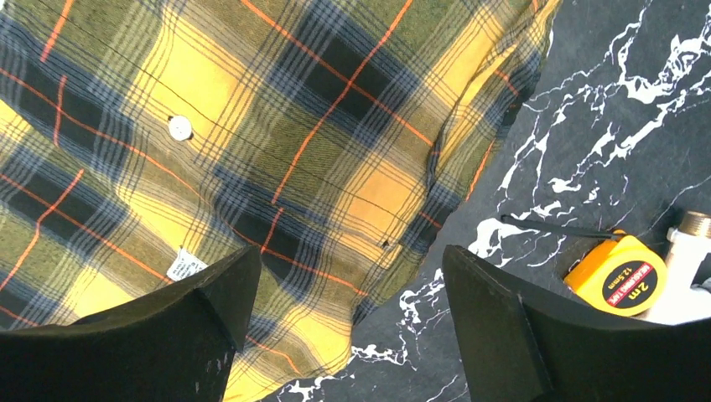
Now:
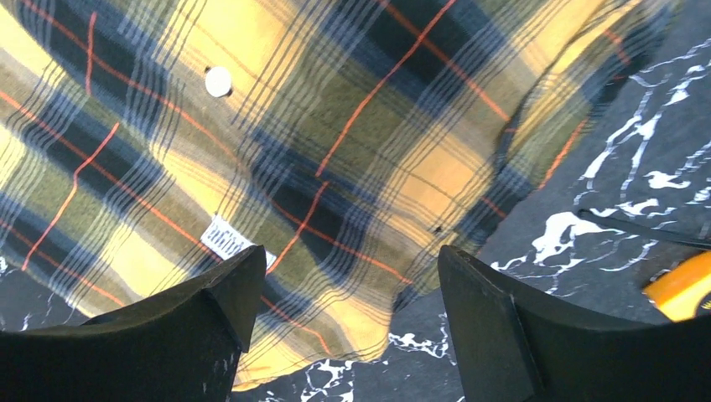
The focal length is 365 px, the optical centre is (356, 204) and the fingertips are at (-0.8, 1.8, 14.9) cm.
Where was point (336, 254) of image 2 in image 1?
[295, 272]
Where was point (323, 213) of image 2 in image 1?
[280, 237]
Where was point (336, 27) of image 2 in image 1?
[279, 78]
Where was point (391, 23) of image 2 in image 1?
[324, 74]
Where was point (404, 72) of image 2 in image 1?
[339, 111]
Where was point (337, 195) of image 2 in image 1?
[292, 219]
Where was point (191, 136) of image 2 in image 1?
[156, 177]
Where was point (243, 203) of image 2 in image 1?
[207, 234]
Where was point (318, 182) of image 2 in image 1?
[274, 209]
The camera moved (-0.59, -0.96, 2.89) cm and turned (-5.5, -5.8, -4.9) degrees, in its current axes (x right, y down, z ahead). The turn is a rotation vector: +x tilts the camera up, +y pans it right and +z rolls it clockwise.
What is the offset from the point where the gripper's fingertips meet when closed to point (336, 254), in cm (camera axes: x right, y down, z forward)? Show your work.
In image 1: (295, 272)
Lens distortion: small
With the camera's turn undone = (295, 272) rotated by (5.5, 5.8, 4.9) degrees = (329, 232)
Parallax in y = 232 - 254 = -22 px
Pixels from centre = 232 - 204 = 28 px
Depth = (focal length * move down - pixels from centre * move ahead) / parallax = (365 * (-0.96) - 28 * 2.89) / (-22) = (-350.4 - 80.92) / (-22) = -431.32 / (-22) = 19.6 cm
Right of the camera = (x - centre x) * depth / focal length = (336 - 356) * 19.6 / 365 = -1.1 cm
Down from the camera = (y - centre y) * depth / focal length = (254 - 204) * 19.6 / 365 = 2.7 cm
Offset = (right, down, depth) - fingertips = (-1.1, 2.7, 19.6) - (-0.8, 1.8, 14.9) = (-0.3, 0.9, 4.7) cm
Between the fingers? no
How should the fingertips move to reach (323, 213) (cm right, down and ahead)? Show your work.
In image 1: (280, 237)
Lens distortion: small
With the camera's turn undone = (280, 237) rotated by (5.5, 5.8, 4.9) degrees = (317, 197)
Parallax in y = 197 - 213 = -16 px
Pixels from centre = 197 - 204 = -7 px
Depth = (focal length * move down - pixels from centre * move ahead) / parallax = (365 * (-0.96) - (-7) * 2.89) / (-16) = (-350.4 - (-20.23)) / (-16) = -330.17 / (-16) = 20.6 cm
Right of the camera = (x - centre x) * depth / focal length = (323 - 356) * 20.6 / 365 = -1.9 cm
Down from the camera = (y - centre y) * depth / focal length = (213 - 204) * 20.6 / 365 = 0.5 cm
Offset = (right, down, depth) - fingertips = (-1.9, 0.5, 20.6) - (-0.8, 1.8, 14.9) = (-1.1, -1.3, 5.7) cm
Between the fingers? no
